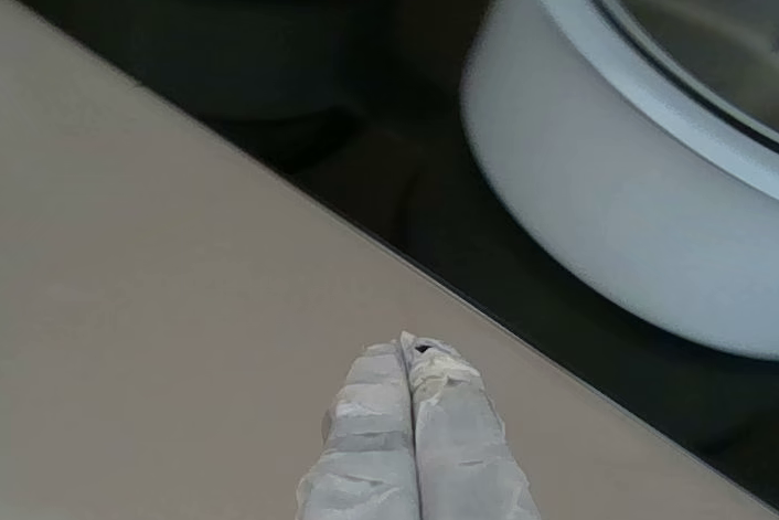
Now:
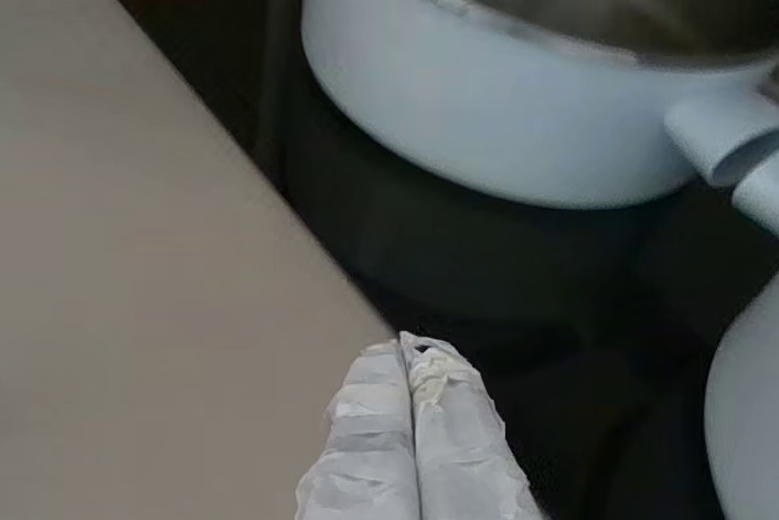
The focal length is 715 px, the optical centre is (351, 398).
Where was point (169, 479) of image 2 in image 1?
[30, 282]
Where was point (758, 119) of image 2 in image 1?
out of view
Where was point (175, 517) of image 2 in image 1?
[50, 310]
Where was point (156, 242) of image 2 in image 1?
out of view
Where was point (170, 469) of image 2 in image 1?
[28, 274]
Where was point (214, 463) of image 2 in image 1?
[67, 259]
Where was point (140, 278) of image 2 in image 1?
out of view
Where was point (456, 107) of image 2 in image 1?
out of view
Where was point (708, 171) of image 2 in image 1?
out of view
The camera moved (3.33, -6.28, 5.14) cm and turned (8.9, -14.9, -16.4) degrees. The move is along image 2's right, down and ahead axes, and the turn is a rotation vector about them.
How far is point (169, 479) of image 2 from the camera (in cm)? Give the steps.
Match in image 1: (30, 282)
Lens distortion: small
Corrected for the turn = (30, 282) rotated by (-8.9, 14.9, 16.4) degrees = (262, 344)
Disparity in y = 344 − 479 = -135 px
Pixels from centre = 344 − 398 = -54 px
Depth = (focal length × move down − pixels from centre × move ahead) / disparity = (715 × (-6.28) − (-54) × 5.14) / (-135) = (-4490.2 − (-277.56)) / (-135) = -4212.64 / (-135) = 31.2 cm
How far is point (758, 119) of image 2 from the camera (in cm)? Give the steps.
Match in image 1: out of view, so can't triangulate
Estimated depth ≈ 38.2 cm
